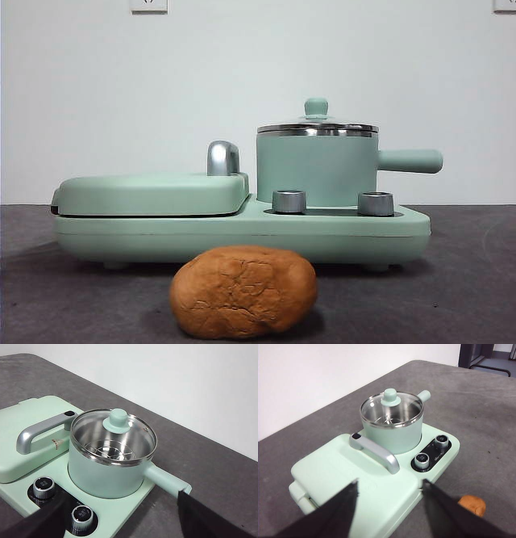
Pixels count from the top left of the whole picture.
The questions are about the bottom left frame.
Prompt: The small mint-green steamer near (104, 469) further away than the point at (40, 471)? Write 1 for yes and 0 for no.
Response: 0

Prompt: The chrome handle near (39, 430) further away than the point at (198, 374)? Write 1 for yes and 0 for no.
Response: 0

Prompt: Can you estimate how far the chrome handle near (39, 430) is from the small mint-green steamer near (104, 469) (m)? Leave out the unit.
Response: 0.142

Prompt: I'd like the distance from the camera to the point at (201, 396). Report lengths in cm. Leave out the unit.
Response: 72.9

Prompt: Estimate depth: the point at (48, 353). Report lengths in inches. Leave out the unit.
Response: 39.3

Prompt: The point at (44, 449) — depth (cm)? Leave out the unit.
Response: 41.6

